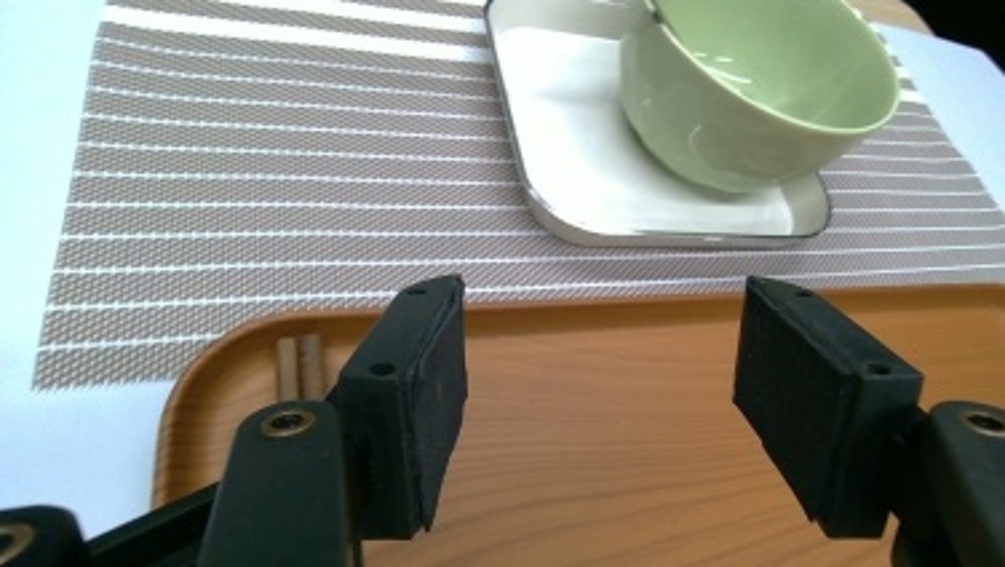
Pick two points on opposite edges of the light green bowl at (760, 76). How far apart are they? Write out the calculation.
Actual size ≈ 11.3 cm
Opposite edges: (621, 96), (896, 96)
Apparent size = 896 - 621 = 275 px
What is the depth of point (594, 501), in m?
0.178
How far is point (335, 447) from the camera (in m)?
0.068
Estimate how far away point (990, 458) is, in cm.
6.4
